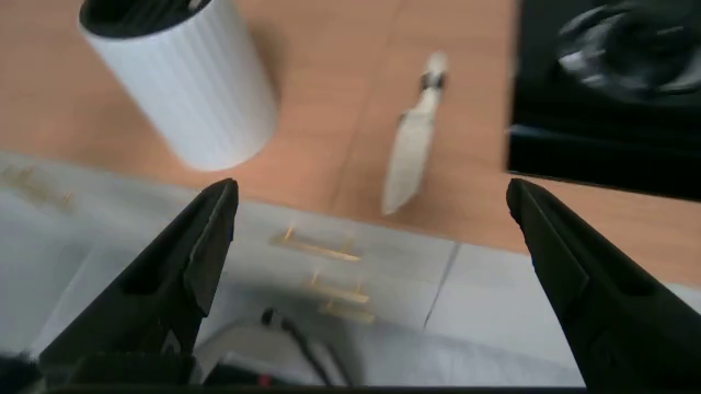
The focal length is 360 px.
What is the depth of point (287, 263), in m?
0.82
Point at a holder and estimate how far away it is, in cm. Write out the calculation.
Pixel: (180, 81)
Edges: (137, 103), (242, 21)
Span in the image = √((242 - 137)² + (103 - 21)²) = 133 px
Actual span ≈ 13.8 cm
Distance = focal length · actual span / span in the image = 360 · 13.8 / 133 = 37.4 cm
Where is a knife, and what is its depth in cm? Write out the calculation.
Pixel: (413, 145)
Edges: (398, 129), (432, 138)
Span in the image = √((432 - 398)² + (138 - 129)²) = 35 px
Actual span ≈ 4.7 cm
Distance = focal length · actual span / span in the image = 360 · 4.7 / 35 = 48.3 cm
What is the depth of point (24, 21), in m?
0.74
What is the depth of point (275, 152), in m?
0.50
